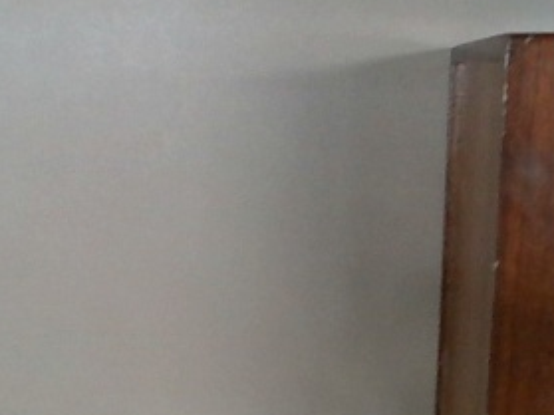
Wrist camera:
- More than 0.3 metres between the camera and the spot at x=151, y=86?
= yes
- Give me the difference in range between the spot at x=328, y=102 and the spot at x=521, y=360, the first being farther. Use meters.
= 0.195
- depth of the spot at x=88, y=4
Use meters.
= 0.600
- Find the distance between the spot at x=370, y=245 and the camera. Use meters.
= 0.610
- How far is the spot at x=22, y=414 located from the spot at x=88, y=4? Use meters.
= 0.358
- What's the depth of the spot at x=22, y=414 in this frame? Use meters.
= 0.665
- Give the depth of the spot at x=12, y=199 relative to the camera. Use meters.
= 0.633
